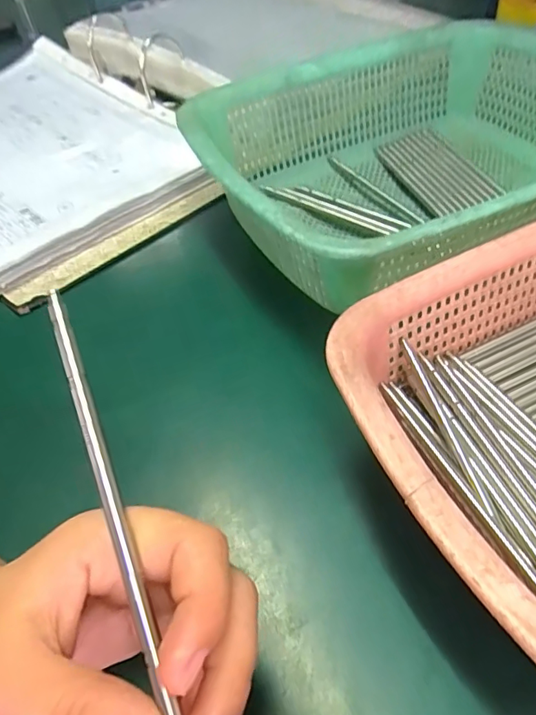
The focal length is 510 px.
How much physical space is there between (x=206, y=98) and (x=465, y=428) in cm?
29.9

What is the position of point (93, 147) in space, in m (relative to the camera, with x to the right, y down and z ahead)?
(-0.148, -0.176, 0.489)

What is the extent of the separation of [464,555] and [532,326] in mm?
184

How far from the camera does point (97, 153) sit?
48.2 centimetres

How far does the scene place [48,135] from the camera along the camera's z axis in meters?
0.51

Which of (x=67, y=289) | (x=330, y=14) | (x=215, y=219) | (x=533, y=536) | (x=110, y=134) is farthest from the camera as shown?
(x=330, y=14)

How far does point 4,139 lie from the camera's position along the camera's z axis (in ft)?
1.67

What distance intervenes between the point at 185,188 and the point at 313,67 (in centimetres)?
13.3

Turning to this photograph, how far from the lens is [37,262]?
394mm

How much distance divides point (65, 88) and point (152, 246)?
0.25 metres

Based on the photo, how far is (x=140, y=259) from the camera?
0.42 metres

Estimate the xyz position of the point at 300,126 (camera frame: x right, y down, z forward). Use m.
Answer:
(0.028, -0.181, 0.442)

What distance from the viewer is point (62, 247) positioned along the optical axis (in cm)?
40.4

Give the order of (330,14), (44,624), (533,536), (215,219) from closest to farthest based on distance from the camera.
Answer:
(44,624), (533,536), (215,219), (330,14)

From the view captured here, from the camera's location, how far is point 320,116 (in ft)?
1.45

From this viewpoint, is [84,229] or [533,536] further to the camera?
[84,229]

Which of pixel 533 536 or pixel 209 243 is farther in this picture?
pixel 209 243

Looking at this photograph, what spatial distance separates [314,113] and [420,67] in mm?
100

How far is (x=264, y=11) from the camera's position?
710 millimetres

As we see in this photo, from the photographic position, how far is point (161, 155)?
0.48 meters

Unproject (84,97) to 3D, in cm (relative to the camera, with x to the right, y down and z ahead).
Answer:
(-17.1, -24.2, 54.9)

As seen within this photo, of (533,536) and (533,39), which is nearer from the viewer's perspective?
(533,536)

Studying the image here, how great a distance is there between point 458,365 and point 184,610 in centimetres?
20.1
